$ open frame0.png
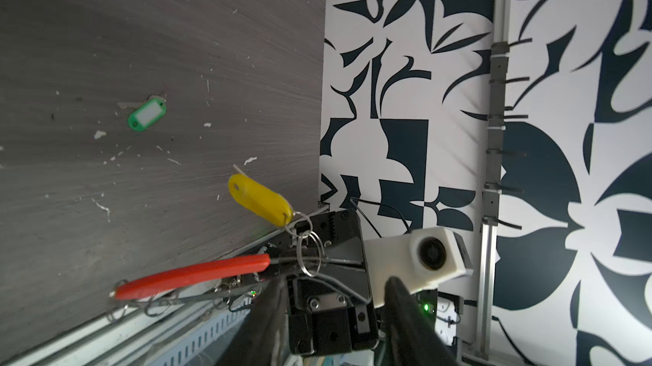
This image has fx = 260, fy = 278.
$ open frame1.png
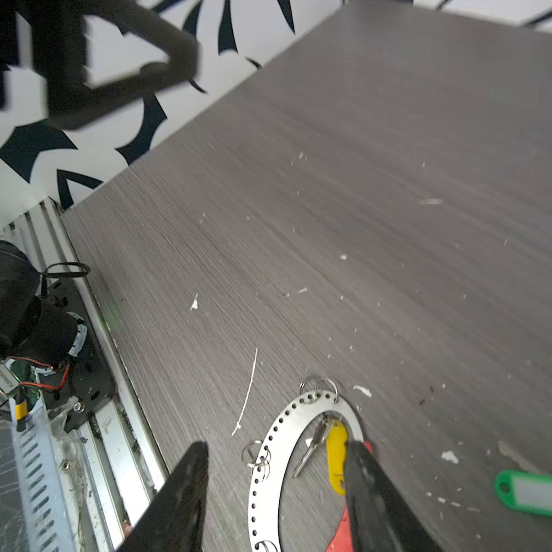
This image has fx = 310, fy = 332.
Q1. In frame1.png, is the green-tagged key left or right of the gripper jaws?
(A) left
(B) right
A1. (B) right

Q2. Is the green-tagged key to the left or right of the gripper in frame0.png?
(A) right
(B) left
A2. (B) left

